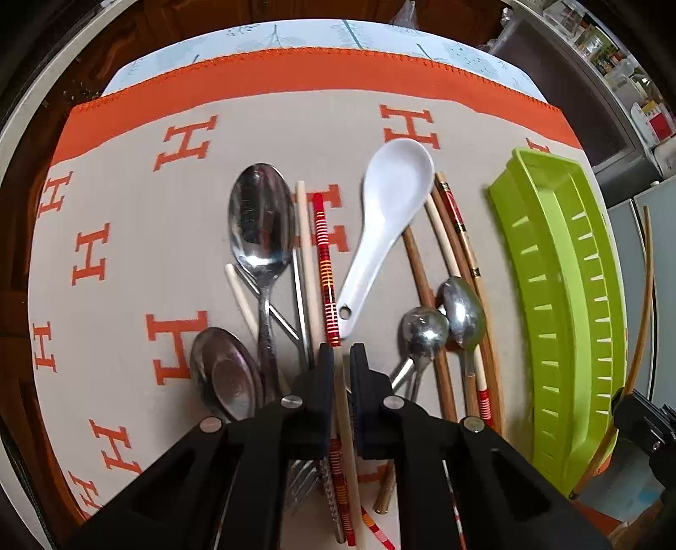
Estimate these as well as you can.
**What's the distance to the large steel spoon at (261,224) from the camera position?
(A) 14 cm (B) 27 cm**
(A)

**Can you estimate how far the orange-lettered mat at (126,211) is from the white ceramic spoon at (387,211)?
(A) 18 cm (B) 10 cm (C) 5 cm**
(A)

**Compute the depth of the surface at (546,258) in camera coordinates.
(A) 14 cm (B) 7 cm**
(A)

**Estimate how far the fork at (302,486) lies from the red-striped chopstick at (325,270) in the physical scene.
(A) 13 cm (B) 2 cm (C) 7 cm (D) 4 cm**
(A)

**Depth of the red-striped chopstick at (325,270) from the viewer?
(A) 30 cm (B) 21 cm (C) 14 cm (D) 44 cm**
(C)

**How far does the orange-lettered mat at (126,211) lie from the point of view of this shot?
(A) 28 cm (B) 7 cm (C) 14 cm (D) 3 cm**
(C)

**Could you estimate how far the fork at (302,486) is from the camera?
(A) 12 cm (B) 18 cm**
(A)

**How much distance separates the camera from the surface at (475,196)?
(A) 17 cm (B) 26 cm (C) 11 cm**
(A)

